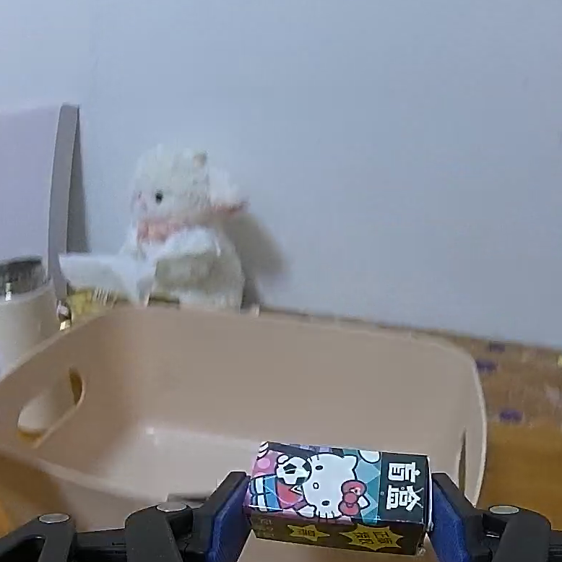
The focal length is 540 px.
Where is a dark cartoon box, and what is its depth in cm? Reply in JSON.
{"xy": [339, 498], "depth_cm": 12.5}
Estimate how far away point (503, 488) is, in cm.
41.4
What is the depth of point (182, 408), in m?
0.444
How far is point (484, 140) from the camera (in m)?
0.568
